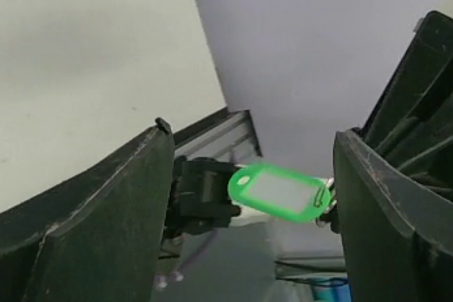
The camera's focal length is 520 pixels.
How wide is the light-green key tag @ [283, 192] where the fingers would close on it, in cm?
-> 1.9 centimetres.
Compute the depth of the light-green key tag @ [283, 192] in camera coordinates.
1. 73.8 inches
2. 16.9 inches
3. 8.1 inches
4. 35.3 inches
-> 3.
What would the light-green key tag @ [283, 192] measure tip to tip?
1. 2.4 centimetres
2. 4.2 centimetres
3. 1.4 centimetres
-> 2.
